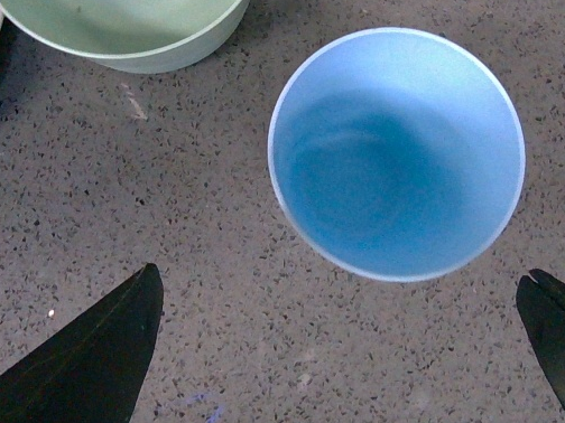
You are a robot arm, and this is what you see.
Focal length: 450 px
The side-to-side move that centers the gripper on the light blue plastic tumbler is 4.0cm to the right.
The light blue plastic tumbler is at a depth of 21.3cm.
